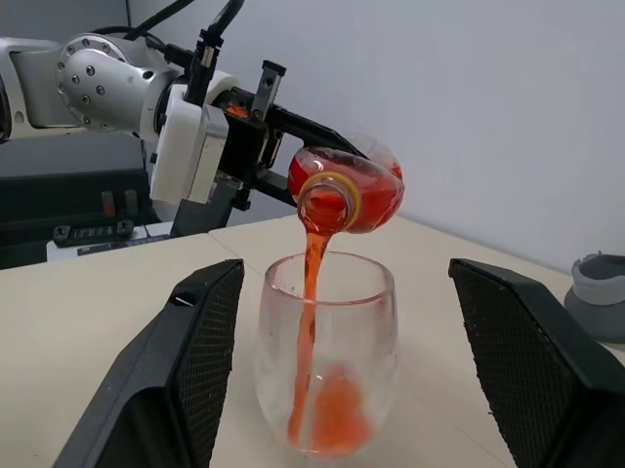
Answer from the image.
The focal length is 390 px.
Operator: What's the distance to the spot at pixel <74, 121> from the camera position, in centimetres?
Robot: 25.8 cm
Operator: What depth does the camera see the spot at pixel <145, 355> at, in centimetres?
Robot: 6.3 cm
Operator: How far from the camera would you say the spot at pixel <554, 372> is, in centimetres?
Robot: 6.2 cm
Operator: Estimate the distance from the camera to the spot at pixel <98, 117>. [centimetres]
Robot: 24.5 cm
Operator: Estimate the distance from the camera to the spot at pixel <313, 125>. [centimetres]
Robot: 23.0 cm
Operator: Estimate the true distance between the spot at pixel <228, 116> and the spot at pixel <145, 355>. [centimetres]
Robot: 17.7 cm
